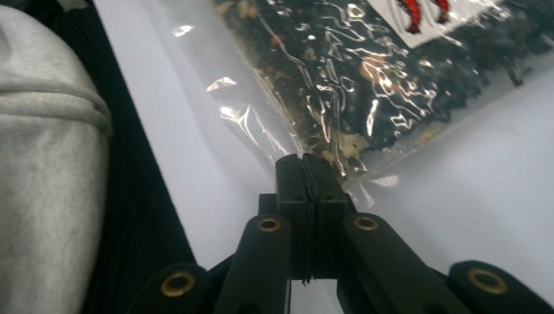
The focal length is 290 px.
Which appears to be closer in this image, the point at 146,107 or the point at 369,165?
the point at 369,165

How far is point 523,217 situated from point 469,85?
5.9 centimetres

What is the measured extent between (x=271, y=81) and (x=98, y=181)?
147 millimetres

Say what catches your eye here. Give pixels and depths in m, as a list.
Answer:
- grey sleeve (45, 162): 0.176 m

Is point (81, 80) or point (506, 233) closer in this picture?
point (506, 233)

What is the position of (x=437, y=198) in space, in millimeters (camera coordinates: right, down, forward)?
(70, 18, 122)

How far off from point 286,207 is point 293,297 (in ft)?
0.182

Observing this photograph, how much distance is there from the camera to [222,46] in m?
0.162

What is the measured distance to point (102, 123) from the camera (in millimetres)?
210

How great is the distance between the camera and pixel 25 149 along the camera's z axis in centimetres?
17.1

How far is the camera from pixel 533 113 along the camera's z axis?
5.31 inches

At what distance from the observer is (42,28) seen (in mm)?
232

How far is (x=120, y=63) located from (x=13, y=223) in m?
0.107

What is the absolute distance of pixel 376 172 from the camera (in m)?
0.110

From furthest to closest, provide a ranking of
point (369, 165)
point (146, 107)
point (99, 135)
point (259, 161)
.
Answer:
point (99, 135) > point (146, 107) > point (259, 161) > point (369, 165)

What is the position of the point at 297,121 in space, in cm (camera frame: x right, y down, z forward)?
(0.9, -1.5, 11.7)

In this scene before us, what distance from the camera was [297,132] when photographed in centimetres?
11.5

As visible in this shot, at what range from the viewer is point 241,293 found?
4.8cm
